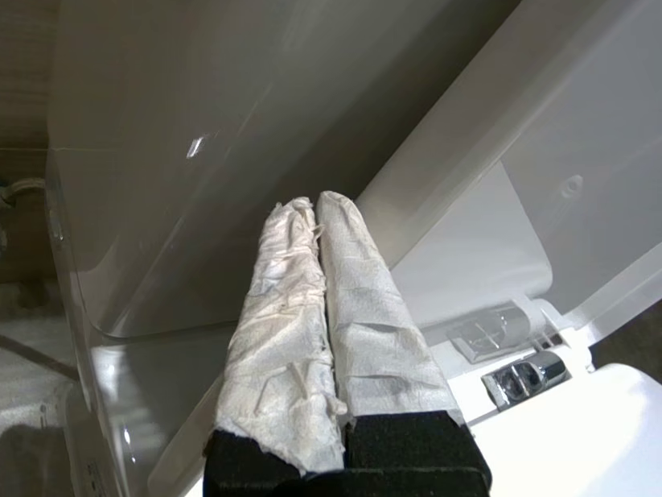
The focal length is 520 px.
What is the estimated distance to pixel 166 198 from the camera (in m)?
0.182

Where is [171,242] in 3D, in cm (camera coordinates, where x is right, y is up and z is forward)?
(-6.1, 0.2, 19.5)

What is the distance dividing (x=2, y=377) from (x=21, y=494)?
0.442 ft

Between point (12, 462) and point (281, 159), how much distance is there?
1.868 feet

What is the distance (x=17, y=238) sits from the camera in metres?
0.550

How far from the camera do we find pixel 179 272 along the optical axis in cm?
21.2

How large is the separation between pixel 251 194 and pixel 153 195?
0.040m

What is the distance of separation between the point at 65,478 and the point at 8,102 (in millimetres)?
415

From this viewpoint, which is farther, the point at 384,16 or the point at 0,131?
the point at 0,131

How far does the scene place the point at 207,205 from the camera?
0.591 ft

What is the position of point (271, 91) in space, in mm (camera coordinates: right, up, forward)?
(-17, 44, 146)

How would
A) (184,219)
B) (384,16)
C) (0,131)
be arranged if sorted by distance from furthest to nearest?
(0,131) → (184,219) → (384,16)

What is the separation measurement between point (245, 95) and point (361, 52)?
0.112 ft

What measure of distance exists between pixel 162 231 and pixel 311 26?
0.098m

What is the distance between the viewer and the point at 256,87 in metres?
0.145

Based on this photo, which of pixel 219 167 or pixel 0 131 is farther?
pixel 0 131

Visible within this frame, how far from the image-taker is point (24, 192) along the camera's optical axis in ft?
1.592

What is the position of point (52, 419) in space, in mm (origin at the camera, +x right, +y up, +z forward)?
(-330, -203, 583)

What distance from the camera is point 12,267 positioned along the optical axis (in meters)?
0.607

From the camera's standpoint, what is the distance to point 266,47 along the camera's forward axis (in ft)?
0.450

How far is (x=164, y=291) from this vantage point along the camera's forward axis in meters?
0.223

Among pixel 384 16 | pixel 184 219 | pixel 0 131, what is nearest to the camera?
pixel 384 16
